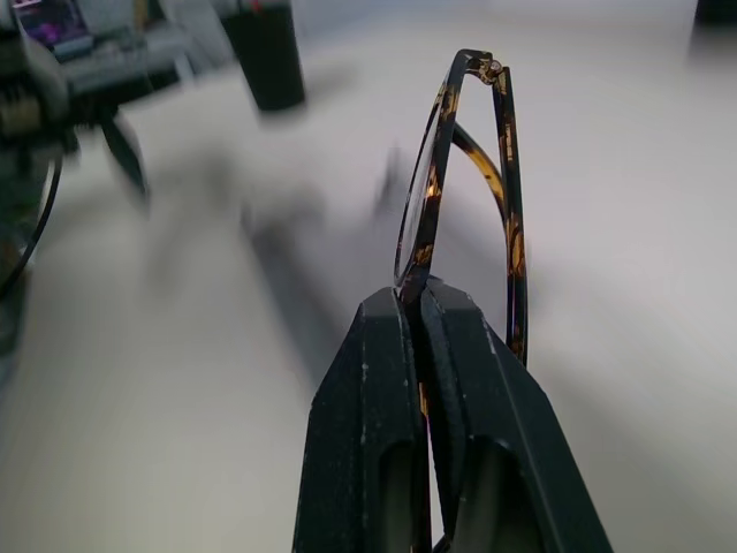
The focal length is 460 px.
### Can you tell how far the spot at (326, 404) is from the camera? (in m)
0.064

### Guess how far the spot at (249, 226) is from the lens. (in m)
0.340

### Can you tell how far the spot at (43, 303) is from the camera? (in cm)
32.3

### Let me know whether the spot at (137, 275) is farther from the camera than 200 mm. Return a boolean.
true

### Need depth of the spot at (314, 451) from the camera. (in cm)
5.9

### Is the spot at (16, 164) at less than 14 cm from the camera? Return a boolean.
false

